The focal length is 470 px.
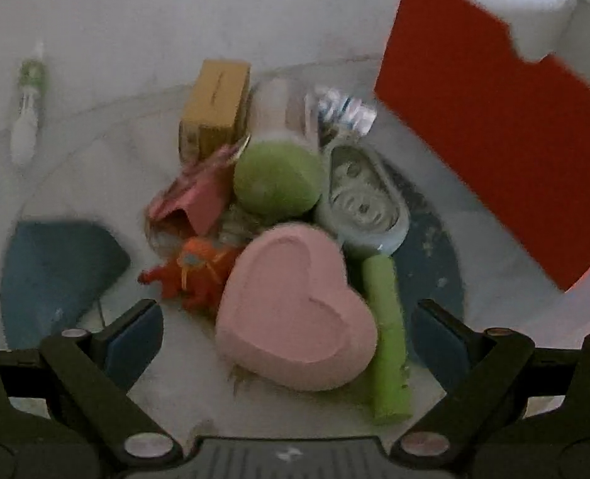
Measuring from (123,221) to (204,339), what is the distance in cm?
7.7

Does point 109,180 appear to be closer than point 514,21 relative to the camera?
Yes

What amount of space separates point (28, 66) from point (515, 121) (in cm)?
31.5

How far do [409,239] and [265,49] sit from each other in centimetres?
19.6

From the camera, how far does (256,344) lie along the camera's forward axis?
17.7cm

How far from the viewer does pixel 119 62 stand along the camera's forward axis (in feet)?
1.025

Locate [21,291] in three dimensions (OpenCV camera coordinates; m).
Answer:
(-0.127, 0.027, 0.193)

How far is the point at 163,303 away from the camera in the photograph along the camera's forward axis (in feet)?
0.678

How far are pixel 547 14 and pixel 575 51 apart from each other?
7.2 centimetres

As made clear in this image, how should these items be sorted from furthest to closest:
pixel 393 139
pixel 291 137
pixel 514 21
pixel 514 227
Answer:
pixel 514 21 > pixel 393 139 > pixel 514 227 > pixel 291 137

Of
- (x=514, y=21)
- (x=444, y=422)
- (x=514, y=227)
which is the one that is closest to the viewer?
(x=444, y=422)

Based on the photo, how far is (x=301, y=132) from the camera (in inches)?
9.07

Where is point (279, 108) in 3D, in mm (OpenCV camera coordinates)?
(-8, -68, 241)

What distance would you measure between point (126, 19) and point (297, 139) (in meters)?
0.238

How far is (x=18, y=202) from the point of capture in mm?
223

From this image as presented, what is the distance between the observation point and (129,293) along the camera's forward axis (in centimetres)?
20.6

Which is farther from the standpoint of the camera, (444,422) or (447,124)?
(447,124)

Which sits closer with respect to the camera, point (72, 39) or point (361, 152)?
point (361, 152)

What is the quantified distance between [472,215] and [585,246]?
7.4 centimetres

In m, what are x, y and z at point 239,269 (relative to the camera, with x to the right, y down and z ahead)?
(-0.022, 0.012, 0.188)

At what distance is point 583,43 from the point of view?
1.287 feet

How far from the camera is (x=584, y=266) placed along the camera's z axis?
228 millimetres

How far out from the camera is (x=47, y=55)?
30.8 cm
